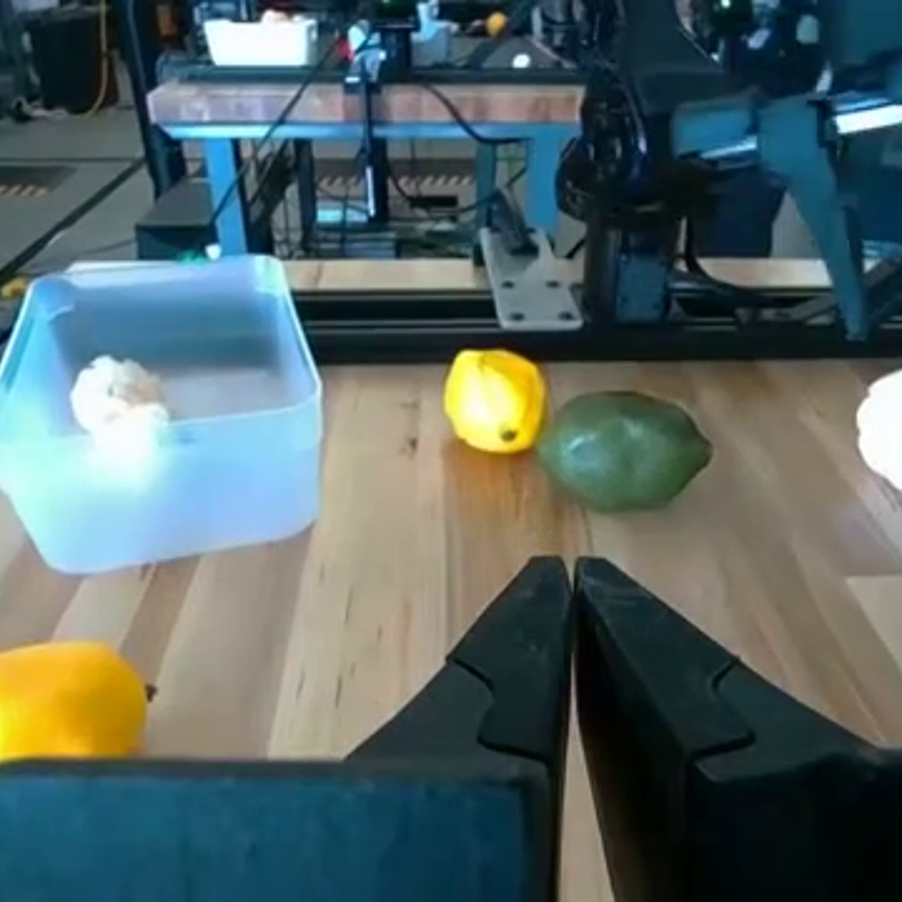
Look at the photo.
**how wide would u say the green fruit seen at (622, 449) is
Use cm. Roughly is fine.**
Just about 6 cm.

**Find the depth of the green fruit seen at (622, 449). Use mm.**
Roughly 348 mm from the viewpoint.

